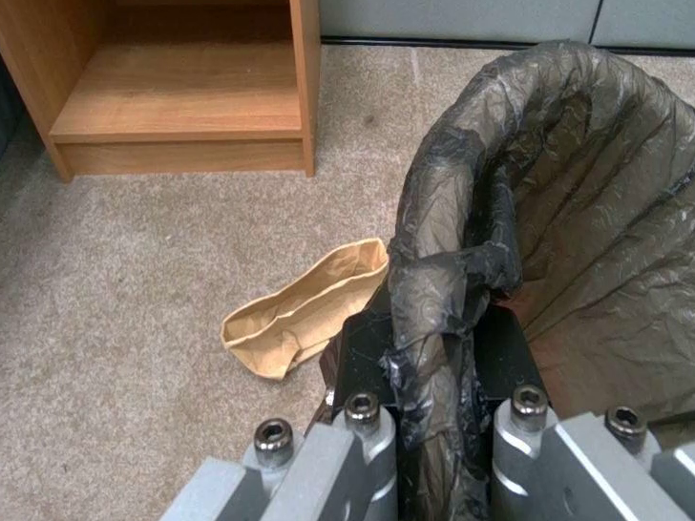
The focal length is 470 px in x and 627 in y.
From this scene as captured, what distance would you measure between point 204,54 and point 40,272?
1.192ft

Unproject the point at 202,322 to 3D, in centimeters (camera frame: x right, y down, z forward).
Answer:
(-18.6, 6.0, 62.1)

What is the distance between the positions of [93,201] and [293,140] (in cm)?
31.2

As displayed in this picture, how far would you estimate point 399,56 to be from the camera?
936mm

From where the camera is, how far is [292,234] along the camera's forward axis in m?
0.697

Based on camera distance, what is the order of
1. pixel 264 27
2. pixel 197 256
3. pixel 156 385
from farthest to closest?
pixel 264 27 → pixel 197 256 → pixel 156 385

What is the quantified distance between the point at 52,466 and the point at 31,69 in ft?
1.374

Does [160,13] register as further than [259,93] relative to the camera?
Yes

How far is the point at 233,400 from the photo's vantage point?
56.2 centimetres

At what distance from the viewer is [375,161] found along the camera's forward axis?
0.776 meters

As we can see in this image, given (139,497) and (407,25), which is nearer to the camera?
(139,497)

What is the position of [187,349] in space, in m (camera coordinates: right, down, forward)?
(-0.199, 0.084, 0.601)

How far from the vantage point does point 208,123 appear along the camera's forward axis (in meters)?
0.727

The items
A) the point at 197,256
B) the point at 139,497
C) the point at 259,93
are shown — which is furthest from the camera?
the point at 259,93

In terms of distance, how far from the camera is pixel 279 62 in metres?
0.810

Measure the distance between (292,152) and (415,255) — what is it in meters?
0.649

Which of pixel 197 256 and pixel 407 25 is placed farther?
pixel 407 25

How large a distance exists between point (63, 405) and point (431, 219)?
58.2cm

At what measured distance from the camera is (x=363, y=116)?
83.8cm

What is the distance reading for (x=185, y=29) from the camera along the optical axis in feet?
2.841

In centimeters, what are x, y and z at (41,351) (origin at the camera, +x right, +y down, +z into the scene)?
(-37.9, 8.5, 60.7)

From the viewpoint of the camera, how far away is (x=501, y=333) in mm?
119

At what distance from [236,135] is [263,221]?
10.9 cm
